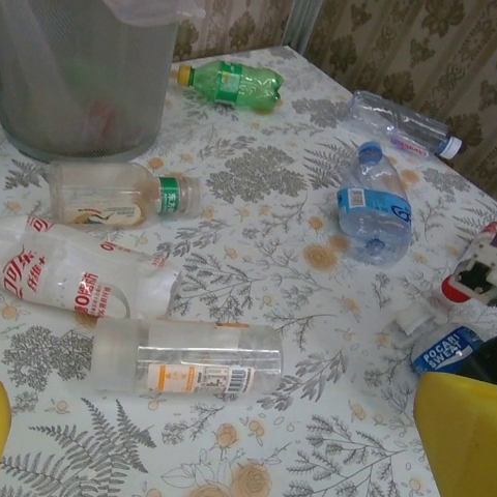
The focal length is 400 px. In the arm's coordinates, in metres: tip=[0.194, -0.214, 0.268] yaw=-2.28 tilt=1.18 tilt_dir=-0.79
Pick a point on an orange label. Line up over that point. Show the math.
Orange label: at (200, 378)
Spot straight below the gripper: below the image
Error right in the image: about 0.033 m
Error up in the image: about 0.095 m
Image right, in the arm's axes = (cos(yaw), sin(yaw)) = (cos(-2.28), sin(-2.28)) = (-0.651, -0.759)
Image up, in the arm's axes = (-sin(yaw), cos(yaw)) = (0.759, -0.651)
Move = error right * image right + error up * image up = 0.033 * (-0.651, -0.759) + 0.095 * (0.759, -0.651) = (0.051, -0.087) m
New position = tip + move = (0.194, -0.214) + (0.051, -0.087) = (0.245, -0.301) m
Distance to move = sqrt(0.051^2 + (-0.087)^2) = 0.101 m
Already lined up (within 0.02 m)? 0.101 >= 0.02, so no
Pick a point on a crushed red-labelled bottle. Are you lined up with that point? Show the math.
Crushed red-labelled bottle: at (63, 273)
Spot straight below the gripper: below the image
Error right in the image: about -0.089 m
Error up in the image: about 0.182 m
Image right, in the arm's axes = (cos(yaw), sin(yaw)) = (cos(-2.28), sin(-2.28)) = (-0.651, -0.759)
Image up, in the arm's axes = (-sin(yaw), cos(yaw)) = (0.759, -0.651)
Move = error right * image right + error up * image up = -0.089 * (-0.651, -0.759) + 0.182 * (0.759, -0.651) = (0.196, -0.051) m
New position = tip + move = (0.194, -0.214) + (0.196, -0.051) = (0.390, -0.265) m
Distance to move = sqrt(0.196^2 + (-0.051)^2) = 0.203 m
Lined up (within 0.02 m)? 0.203 >= 0.02, so no
